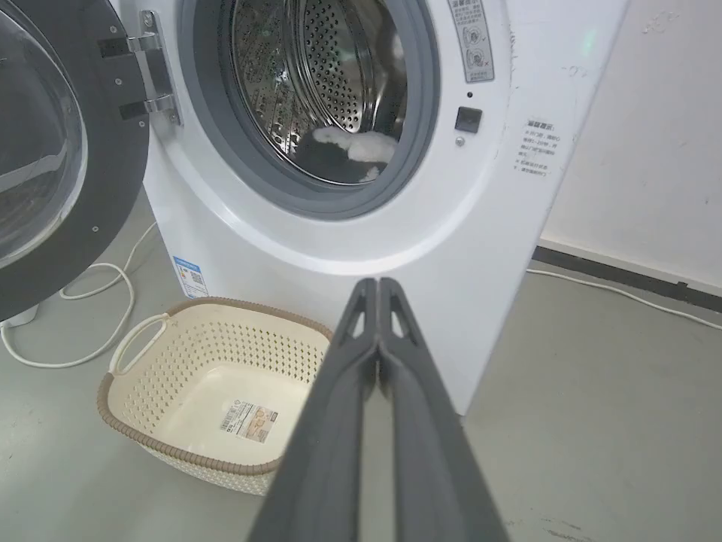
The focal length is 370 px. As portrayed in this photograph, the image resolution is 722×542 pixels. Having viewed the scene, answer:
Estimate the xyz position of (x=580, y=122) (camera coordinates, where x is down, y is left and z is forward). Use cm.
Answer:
(-12.3, -18.1, 29.6)

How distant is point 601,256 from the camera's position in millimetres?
881

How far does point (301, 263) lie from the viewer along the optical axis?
1.848ft

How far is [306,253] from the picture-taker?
1.845 ft

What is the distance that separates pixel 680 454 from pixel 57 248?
3.170 feet

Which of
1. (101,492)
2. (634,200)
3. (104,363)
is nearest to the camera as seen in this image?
(101,492)

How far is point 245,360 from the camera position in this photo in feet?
2.218

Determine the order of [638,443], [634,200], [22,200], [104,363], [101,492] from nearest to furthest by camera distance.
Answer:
1. [22,200]
2. [101,492]
3. [638,443]
4. [104,363]
5. [634,200]

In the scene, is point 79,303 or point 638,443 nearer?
point 638,443

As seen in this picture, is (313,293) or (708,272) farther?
(708,272)

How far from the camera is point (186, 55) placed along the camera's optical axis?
460 millimetres

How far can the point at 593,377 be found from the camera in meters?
0.698

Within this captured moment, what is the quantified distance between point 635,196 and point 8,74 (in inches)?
40.82

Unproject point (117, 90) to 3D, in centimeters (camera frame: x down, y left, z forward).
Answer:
(-22.2, 30.0, 44.7)

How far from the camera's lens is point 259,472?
0.416 m

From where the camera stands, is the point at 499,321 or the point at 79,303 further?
the point at 79,303

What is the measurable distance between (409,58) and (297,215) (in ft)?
0.871

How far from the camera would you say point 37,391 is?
2.116 feet

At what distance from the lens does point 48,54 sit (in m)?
0.365

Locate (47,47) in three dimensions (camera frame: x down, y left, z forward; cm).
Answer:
(-22.7, 32.0, 36.1)

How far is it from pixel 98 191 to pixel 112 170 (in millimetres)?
32

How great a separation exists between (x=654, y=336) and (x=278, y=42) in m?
0.944

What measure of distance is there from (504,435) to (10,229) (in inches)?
28.61
